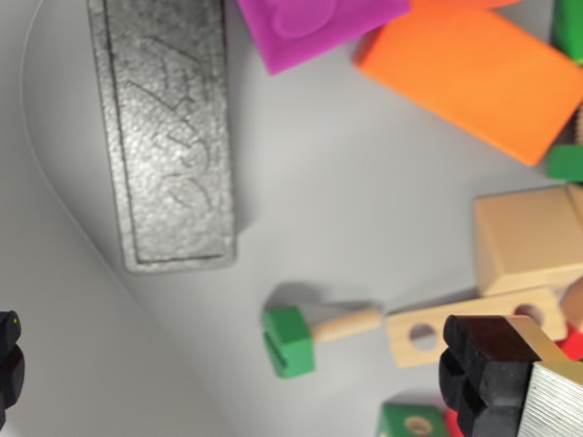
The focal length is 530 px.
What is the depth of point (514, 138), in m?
0.23
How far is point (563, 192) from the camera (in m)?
0.26
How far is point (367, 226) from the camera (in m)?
0.26
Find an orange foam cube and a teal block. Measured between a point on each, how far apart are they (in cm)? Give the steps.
Orange foam cube: pixel (463, 62), depth ≈ 21.9 cm
Teal block: pixel (400, 420), depth ≈ 28.2 cm
Difference in the image plane ≈ 17.5 cm
Depth difference = 28.2 − 21.9 = 6.3 cm
Straight-line distance = √(difference in the image plane² + depth difference²) = √(17.5² + 6.3²) = 18.6 cm
